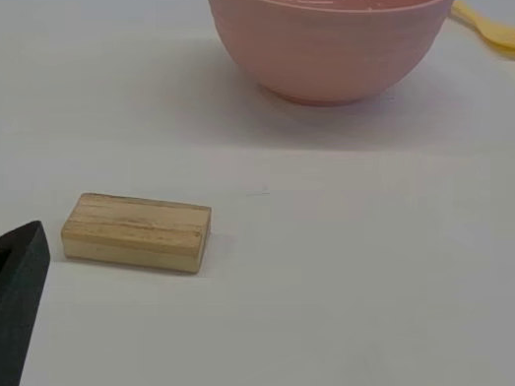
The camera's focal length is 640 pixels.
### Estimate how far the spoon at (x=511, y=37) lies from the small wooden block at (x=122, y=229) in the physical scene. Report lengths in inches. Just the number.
14

